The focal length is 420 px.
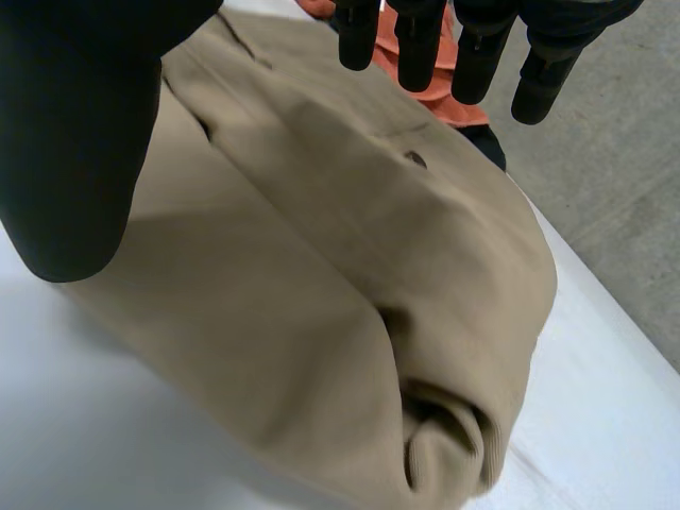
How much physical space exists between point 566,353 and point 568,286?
0.177 m

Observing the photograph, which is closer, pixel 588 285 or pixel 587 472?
pixel 587 472

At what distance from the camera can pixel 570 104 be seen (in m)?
0.691

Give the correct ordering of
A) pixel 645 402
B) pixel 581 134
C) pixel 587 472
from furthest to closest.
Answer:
pixel 581 134 → pixel 645 402 → pixel 587 472

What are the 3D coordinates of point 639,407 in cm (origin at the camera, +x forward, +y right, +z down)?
(34.2, 25.0, 12.9)

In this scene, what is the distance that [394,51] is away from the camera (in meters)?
0.513

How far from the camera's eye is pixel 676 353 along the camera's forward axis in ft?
1.801

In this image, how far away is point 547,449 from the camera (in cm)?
21.2

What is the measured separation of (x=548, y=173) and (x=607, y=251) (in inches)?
6.31

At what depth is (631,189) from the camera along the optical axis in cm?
61.1

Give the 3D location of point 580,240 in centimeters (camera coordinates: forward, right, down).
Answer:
(65.3, 38.3, -1.7)

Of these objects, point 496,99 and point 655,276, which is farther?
point 496,99

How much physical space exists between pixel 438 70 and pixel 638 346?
41.7cm

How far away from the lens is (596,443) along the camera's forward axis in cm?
25.0

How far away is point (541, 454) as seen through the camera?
0.206m

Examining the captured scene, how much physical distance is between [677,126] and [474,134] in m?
0.281

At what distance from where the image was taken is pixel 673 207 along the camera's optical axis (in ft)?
1.878

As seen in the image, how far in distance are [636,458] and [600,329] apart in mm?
186

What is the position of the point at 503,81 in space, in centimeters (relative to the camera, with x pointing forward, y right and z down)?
(78.7, 31.6, -32.2)

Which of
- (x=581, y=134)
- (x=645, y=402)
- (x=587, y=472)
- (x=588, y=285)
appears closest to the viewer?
(x=587, y=472)

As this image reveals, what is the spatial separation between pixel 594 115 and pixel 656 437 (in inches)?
20.62

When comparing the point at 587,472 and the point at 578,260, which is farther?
the point at 578,260

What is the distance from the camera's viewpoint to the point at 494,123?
788mm
